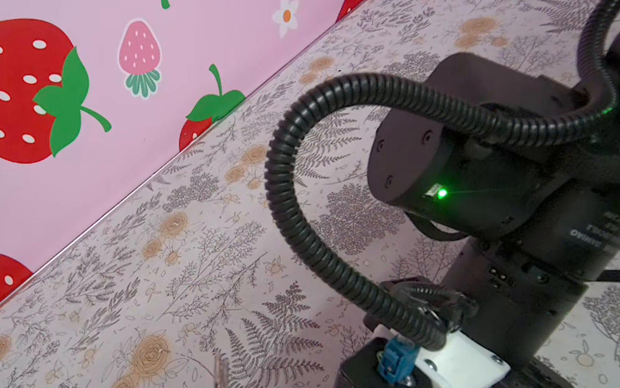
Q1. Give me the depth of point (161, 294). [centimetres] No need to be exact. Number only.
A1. 43

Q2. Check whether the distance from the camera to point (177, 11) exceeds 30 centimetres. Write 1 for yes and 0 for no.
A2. 1

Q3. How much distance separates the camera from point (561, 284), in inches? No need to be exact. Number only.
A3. 9

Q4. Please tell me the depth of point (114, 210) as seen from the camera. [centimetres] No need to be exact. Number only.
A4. 56

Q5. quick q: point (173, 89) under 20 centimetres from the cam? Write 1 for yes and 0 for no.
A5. 0

